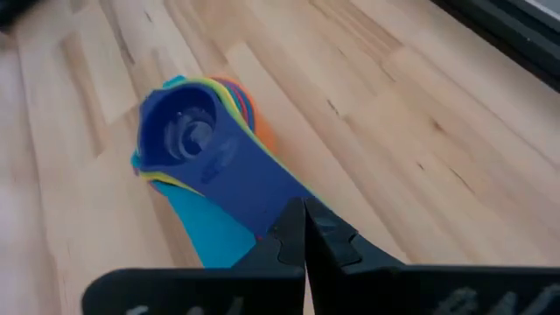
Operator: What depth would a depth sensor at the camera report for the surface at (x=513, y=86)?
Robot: about 0.179 meters
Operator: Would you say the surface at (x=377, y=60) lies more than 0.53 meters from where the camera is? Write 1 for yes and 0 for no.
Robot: 0
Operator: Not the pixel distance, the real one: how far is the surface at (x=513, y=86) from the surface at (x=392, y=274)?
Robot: about 0.203 meters
